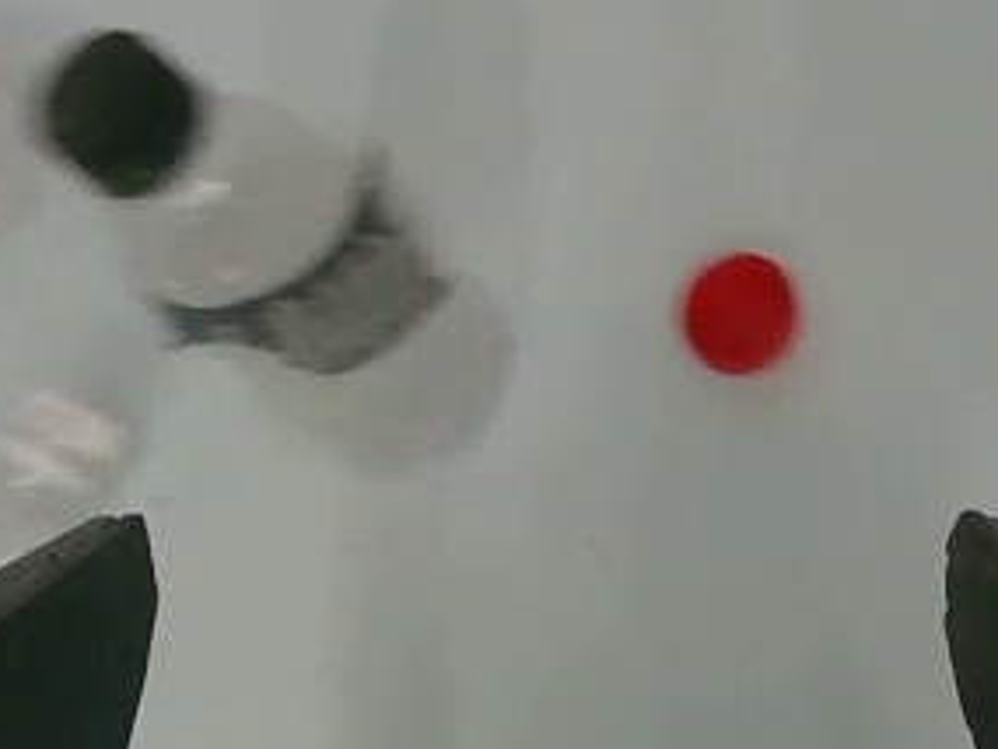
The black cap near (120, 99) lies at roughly 10.3 inches from the camera.
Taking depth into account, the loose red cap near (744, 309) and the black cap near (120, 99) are 6.7 inches apart.
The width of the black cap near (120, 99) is 1.3 inches.
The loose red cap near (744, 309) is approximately 1.3 inches in width.
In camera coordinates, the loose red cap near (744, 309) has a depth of 14.2 inches.
